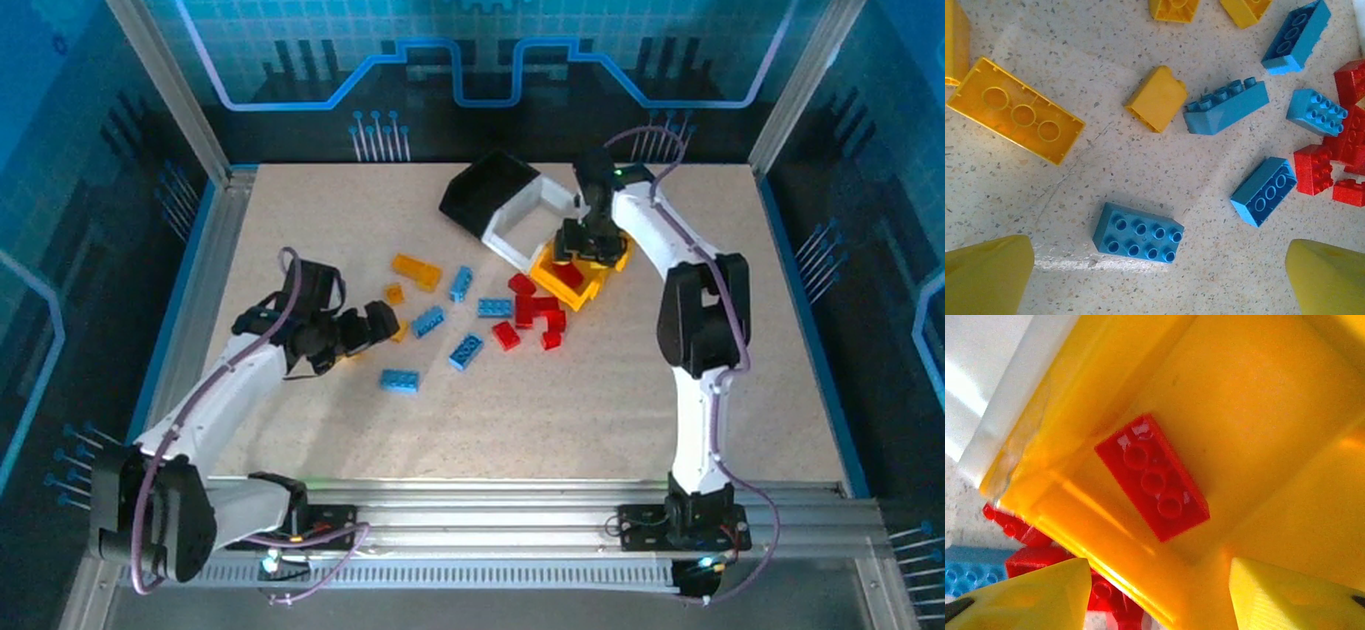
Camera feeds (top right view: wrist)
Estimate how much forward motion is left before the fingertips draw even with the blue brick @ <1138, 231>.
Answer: Depth-wise, along the approach, the blue brick @ <1138, 231> lies in front of the fingers by 72 mm.
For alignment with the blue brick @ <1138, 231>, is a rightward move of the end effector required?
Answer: no
